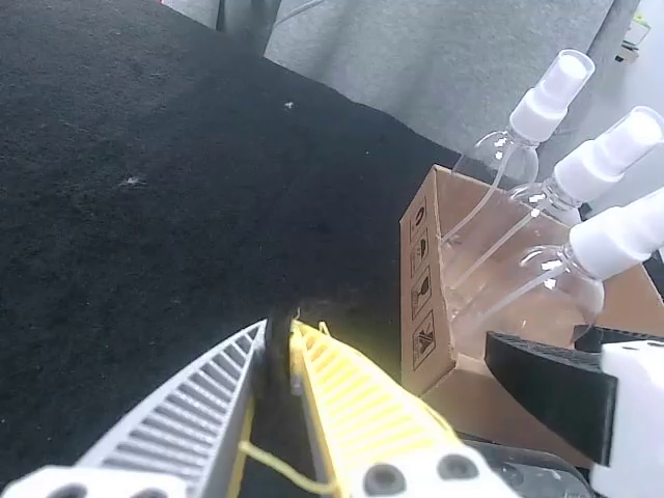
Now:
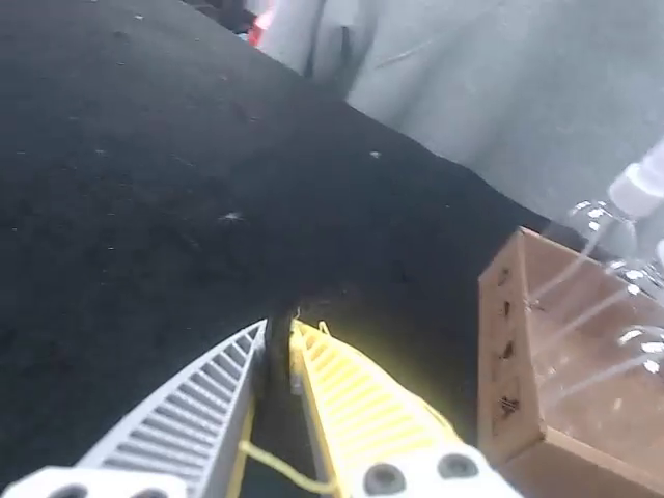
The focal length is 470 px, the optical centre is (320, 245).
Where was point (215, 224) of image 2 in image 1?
[115, 191]
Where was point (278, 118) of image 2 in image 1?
[180, 74]
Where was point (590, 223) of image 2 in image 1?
[496, 153]
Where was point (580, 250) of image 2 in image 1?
[489, 181]
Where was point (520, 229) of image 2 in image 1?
[434, 168]
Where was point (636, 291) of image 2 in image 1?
[537, 214]
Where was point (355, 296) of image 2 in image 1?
[273, 251]
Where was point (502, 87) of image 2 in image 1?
[418, 28]
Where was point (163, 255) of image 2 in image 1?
[57, 230]
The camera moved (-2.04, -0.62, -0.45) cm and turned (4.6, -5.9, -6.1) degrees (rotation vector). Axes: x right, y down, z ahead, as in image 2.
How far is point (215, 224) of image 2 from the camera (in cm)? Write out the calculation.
In image 1: (115, 191)
Lens distortion: small
With the camera's turn undone = (115, 191) rotated by (-4.6, 5.9, 6.1) degrees = (176, 212)
Disparity in x = 176 − 215 = -39 px
Pixels from centre = 176 − 320 = -144 px
Depth = (focal length × move right − pixels from centre × move ahead) / disparity = (470 × (-2.04) − (-144) × (-0.45)) / (-39) = (-958.8 − 64.8) / (-39) = -1023.6 / (-39) = 26.2 cm
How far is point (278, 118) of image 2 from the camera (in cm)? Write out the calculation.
In image 1: (180, 74)
Lens distortion: small
With the camera's turn undone = (180, 74) rotated by (-4.6, 5.9, 6.1) degrees = (250, 108)
Disparity in x = 250 − 278 = -28 px
Pixels from centre = 250 − 320 = -70 px
Depth = (focal length × move right − pixels from centre × move ahead) / disparity = (470 × (-2.04) − (-70) × (-0.45)) / (-28) = (-958.8 − 31.5) / (-28) = -990.3 / (-28) = 35.4 cm
